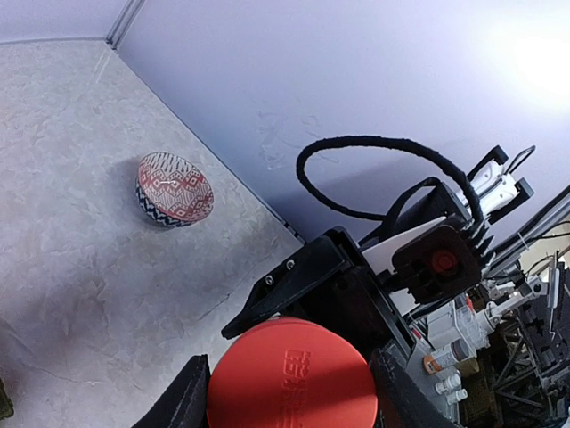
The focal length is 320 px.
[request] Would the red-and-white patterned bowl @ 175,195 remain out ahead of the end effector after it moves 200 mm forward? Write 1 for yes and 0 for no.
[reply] 1
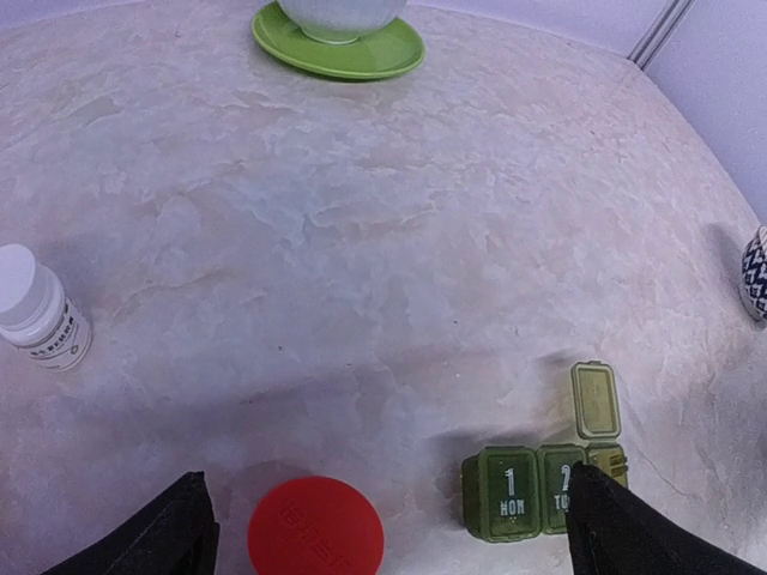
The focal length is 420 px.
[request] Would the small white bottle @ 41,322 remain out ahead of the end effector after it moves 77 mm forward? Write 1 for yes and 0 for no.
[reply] 0
